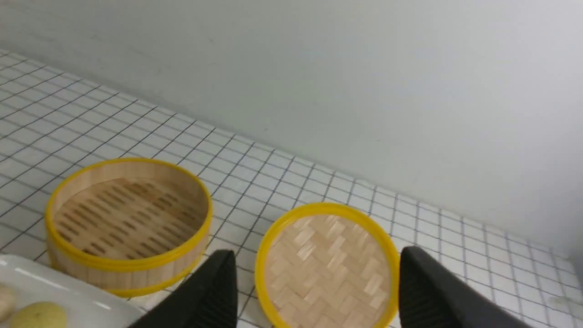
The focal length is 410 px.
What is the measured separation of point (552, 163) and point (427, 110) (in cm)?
24.4

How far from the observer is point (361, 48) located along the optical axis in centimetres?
74.3

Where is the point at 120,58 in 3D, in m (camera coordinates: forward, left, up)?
(0.929, 0.403, 0.253)

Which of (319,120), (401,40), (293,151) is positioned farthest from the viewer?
(293,151)

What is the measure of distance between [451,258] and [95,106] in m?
0.803

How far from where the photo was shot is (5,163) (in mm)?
707

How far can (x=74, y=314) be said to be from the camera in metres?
0.513

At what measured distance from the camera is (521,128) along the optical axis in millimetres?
739

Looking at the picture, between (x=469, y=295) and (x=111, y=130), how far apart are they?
34.73 inches

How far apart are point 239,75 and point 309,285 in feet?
1.532

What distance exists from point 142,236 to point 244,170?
28.1 cm

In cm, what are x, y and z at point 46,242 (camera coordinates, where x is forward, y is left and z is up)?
(55.8, 34.2, -9.5)

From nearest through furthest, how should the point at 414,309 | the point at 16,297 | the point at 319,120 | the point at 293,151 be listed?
the point at 414,309 → the point at 16,297 → the point at 319,120 → the point at 293,151

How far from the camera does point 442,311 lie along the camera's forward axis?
86 mm

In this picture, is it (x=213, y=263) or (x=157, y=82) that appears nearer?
(x=213, y=263)

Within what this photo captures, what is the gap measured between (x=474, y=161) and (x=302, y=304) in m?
0.454

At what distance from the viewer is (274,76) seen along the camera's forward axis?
83.2cm

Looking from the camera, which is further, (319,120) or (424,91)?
(319,120)

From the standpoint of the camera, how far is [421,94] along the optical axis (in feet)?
2.488

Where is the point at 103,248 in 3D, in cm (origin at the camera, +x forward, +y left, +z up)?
(57.8, 27.4, -10.7)

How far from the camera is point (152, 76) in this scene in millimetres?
928

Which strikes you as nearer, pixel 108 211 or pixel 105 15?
pixel 108 211

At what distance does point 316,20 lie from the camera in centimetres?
74.1
